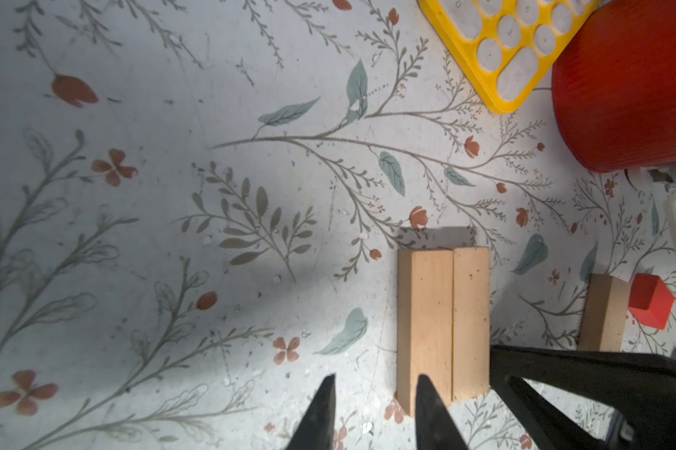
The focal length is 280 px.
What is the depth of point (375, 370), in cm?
14.4
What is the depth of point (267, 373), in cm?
12.4
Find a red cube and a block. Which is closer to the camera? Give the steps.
Red cube: at (650, 301), depth ~ 22.0 cm
Block: at (425, 327), depth ~ 13.8 cm
Comparison: 13.8 < 22.0
Answer: block
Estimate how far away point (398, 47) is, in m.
0.147
